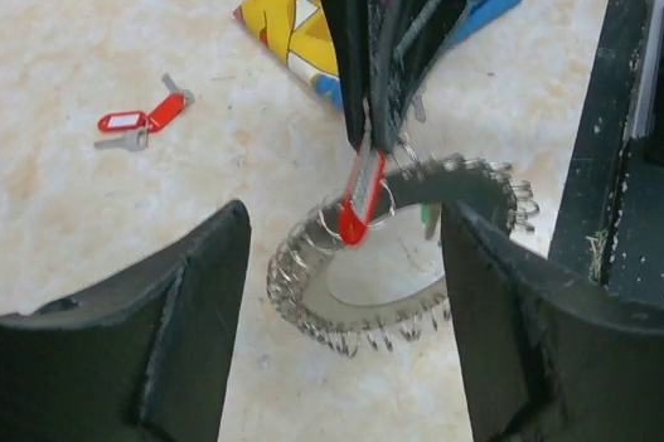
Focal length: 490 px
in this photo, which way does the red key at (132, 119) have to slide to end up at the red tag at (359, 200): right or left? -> right
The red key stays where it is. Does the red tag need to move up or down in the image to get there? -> up
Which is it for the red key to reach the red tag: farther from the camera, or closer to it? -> closer
